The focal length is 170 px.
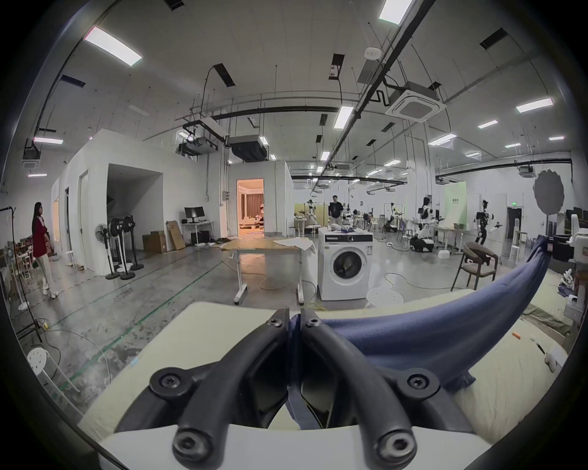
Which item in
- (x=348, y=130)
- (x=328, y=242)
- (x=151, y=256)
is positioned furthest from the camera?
(x=348, y=130)

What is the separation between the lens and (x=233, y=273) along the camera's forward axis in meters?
2.95

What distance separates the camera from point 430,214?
3.87 meters

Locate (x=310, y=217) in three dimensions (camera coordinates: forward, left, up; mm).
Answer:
(7338, -681, 778)

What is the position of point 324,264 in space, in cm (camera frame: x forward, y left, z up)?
(194.8, -34.1, -33.5)

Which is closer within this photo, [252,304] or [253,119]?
[252,304]

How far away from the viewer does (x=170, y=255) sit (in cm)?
384.0

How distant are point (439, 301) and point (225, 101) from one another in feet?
24.23

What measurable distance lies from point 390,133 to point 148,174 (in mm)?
10249

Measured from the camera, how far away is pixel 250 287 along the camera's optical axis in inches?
95.54

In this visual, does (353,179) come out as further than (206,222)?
Yes

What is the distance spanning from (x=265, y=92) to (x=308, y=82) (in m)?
1.49

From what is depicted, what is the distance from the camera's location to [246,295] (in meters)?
2.17

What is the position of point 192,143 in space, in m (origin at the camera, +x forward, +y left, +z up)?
(4.525, 3.311, 2.983)

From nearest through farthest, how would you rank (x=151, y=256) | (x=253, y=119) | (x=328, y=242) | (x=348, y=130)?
1. (x=328, y=242)
2. (x=151, y=256)
3. (x=348, y=130)
4. (x=253, y=119)

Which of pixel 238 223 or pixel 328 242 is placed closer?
pixel 328 242

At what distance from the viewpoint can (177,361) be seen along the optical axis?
0.44 m

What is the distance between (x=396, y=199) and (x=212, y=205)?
832.8 cm

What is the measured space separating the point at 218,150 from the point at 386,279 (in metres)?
6.70

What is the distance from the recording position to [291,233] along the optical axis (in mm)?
7228

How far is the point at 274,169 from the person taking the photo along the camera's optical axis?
21.475 feet

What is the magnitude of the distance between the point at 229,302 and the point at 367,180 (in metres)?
7.85

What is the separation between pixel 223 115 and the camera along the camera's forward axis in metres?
3.62
